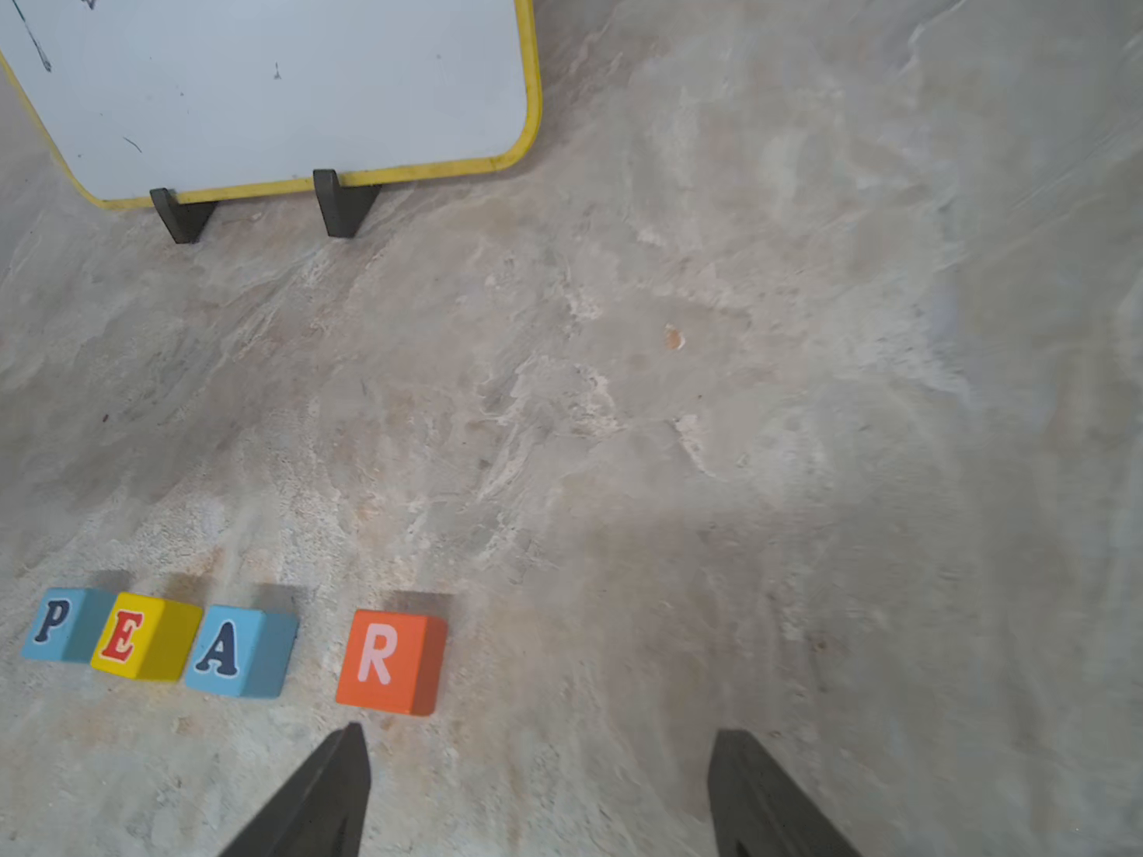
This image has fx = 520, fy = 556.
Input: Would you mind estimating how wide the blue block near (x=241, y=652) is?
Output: About 1.4 in, judging by the image.
